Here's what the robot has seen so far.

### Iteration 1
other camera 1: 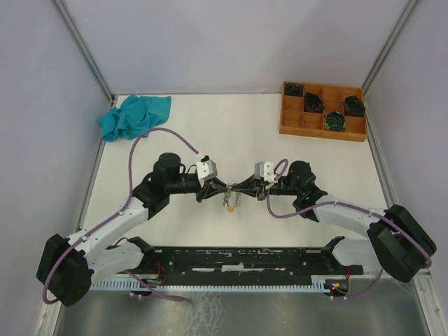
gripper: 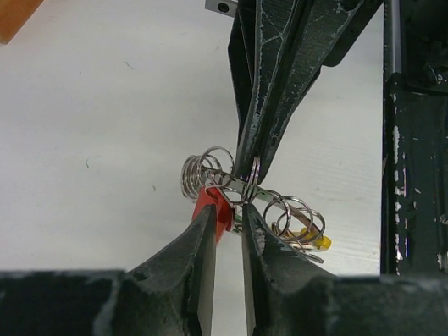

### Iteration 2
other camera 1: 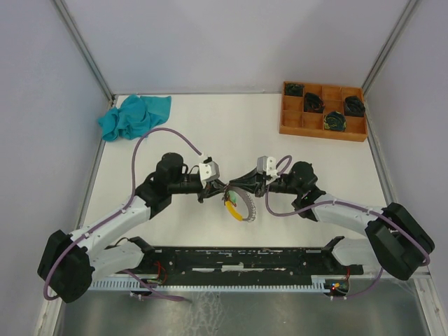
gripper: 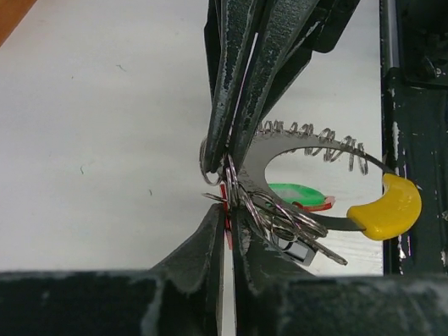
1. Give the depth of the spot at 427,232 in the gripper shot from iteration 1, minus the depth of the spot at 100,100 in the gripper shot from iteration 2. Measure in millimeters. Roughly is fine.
-69
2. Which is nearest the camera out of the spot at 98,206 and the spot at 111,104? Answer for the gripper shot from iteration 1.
spot at 98,206

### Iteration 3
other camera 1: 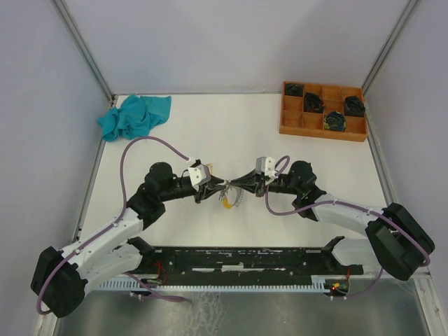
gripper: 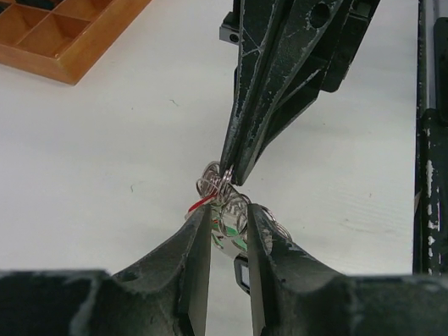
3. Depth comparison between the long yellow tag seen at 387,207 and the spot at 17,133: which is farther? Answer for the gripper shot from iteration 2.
spot at 17,133
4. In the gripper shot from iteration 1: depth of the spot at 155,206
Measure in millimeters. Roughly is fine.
329
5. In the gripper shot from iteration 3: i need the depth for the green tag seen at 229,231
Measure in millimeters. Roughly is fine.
169
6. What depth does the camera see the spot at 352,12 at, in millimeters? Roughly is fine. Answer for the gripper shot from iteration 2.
135
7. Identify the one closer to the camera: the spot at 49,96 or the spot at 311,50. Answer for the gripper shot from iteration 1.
spot at 311,50
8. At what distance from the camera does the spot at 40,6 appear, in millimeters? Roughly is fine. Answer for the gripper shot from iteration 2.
444
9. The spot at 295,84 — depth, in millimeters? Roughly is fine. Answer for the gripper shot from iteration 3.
161
